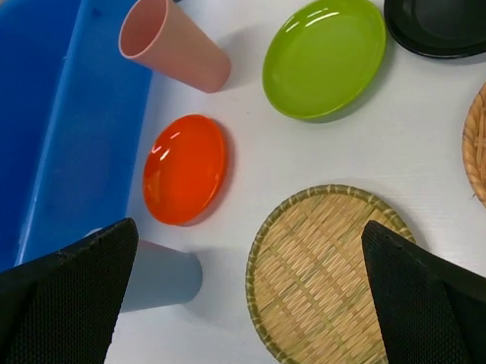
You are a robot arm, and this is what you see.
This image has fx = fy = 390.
For a 8cm opening, is the lime-green plate at pixel (x=324, y=58) narrow enough? Write 1 for yes and 0 for no.

0

What is the depth value of the big woven plate at pixel (x=308, y=290) in centimeters? Number only.

37.3

